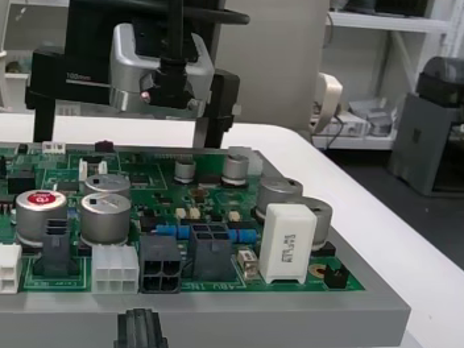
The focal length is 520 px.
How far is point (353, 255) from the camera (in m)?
0.191
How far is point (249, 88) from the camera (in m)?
1.879
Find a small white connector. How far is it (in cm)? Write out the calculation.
Position in the image: (111, 269)
Opposite edges: (92, 269), (139, 269)
Apparent span = 139 - 92 = 47 px
True span ≈ 1.4 cm
Distance from the camera = focal length * true span / apparent span = 520 * 1.4 / 47 = 15.5 cm
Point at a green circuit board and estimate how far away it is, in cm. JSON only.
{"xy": [153, 183], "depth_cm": 24.6}
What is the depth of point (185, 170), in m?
0.250
